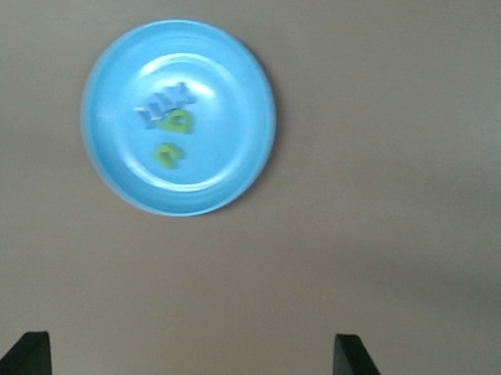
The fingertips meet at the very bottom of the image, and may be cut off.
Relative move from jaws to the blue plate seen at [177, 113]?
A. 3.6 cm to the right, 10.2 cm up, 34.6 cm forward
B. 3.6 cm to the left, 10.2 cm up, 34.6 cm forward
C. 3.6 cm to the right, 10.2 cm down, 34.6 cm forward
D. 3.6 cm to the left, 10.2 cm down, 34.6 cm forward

B. 3.6 cm to the left, 10.2 cm up, 34.6 cm forward

